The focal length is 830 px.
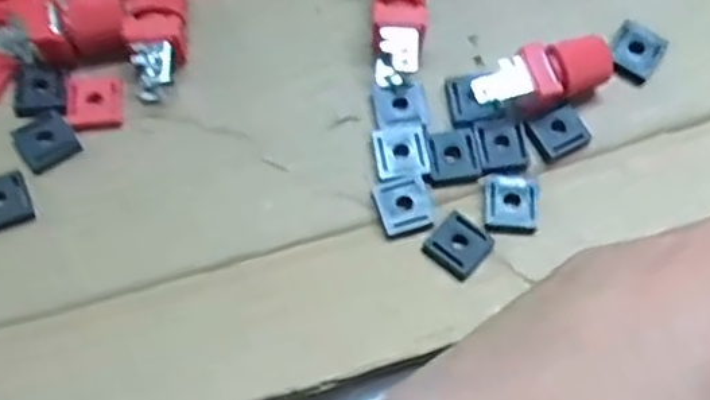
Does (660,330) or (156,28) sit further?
(156,28)

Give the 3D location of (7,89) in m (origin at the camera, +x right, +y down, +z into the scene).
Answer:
(-0.088, -0.028, 0.210)

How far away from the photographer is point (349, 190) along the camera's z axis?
206 millimetres

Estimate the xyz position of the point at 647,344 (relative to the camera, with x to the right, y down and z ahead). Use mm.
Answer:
(48, 24, 136)

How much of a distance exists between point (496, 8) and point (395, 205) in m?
0.065

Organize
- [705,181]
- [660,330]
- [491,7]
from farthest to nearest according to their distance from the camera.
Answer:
[491,7] > [705,181] > [660,330]

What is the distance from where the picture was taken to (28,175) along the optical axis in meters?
0.201

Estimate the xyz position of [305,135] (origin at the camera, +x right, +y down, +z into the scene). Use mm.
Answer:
(-13, -17, 213)

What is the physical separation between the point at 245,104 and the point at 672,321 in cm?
12.2

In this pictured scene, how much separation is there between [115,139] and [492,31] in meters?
0.103

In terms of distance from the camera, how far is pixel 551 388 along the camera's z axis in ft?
0.459

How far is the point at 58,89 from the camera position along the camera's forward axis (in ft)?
0.690

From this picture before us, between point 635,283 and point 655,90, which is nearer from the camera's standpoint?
point 635,283

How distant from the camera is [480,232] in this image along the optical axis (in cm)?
20.0

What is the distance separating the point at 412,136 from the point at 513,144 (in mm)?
26

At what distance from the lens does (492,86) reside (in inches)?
8.40

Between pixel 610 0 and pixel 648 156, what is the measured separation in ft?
0.158

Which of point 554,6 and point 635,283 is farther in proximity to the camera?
point 554,6

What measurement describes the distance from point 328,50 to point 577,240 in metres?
0.083

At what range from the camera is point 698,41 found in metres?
0.228

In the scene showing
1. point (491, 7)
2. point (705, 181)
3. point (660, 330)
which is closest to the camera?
point (660, 330)

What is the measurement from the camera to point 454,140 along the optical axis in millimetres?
209

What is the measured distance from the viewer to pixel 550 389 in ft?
0.459
